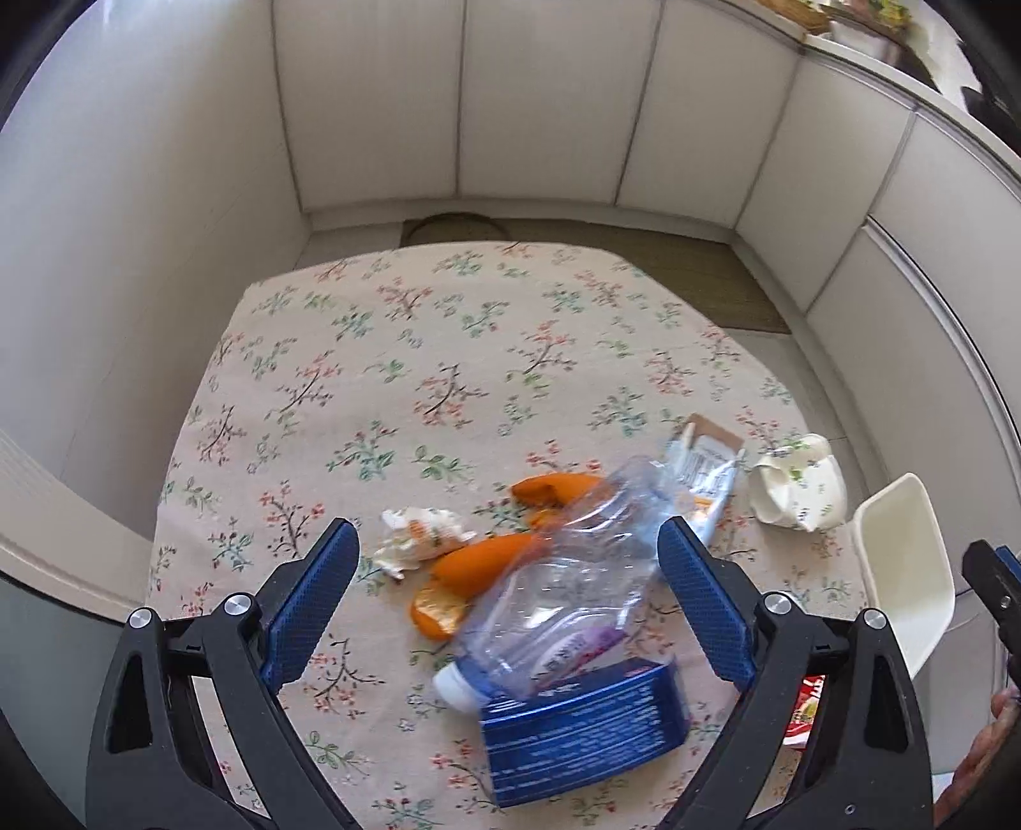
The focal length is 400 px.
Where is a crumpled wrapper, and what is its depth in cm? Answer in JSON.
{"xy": [418, 535], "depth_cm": 22.3}
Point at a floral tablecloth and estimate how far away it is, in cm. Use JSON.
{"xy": [396, 357], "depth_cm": 31.4}
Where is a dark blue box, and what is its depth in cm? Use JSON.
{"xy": [581, 733], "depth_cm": 15.2}
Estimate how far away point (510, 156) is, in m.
0.763
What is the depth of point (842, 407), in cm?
66.8
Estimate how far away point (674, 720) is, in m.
0.155
